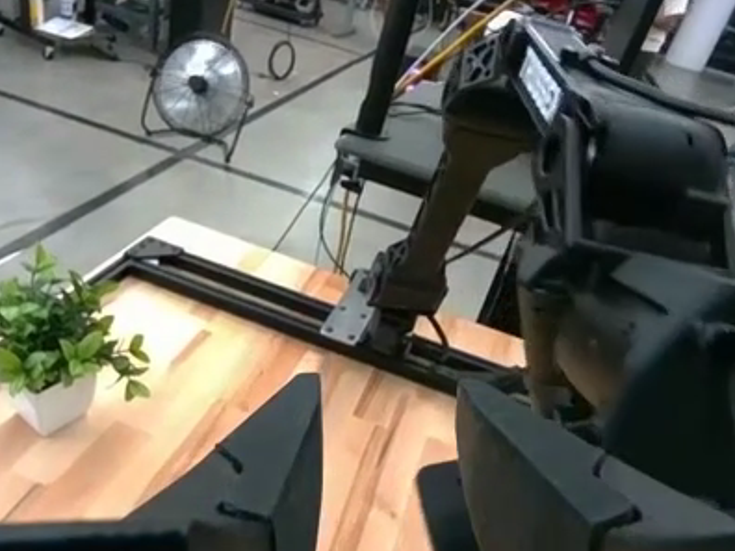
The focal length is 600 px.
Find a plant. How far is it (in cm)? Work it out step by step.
Pixel: (43, 336)
Edges: (25, 392), (82, 277)
Size in the image = √((82 − 25)² + (392 − 277)²) = 128 px
Physical size ≈ 12.0 cm
Depth = focal length × physical size ÷ size in the image = 600 × 12.0 ÷ 128 = 56.2 cm
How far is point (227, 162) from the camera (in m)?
3.23
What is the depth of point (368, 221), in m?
3.06
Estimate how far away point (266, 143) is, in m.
3.54
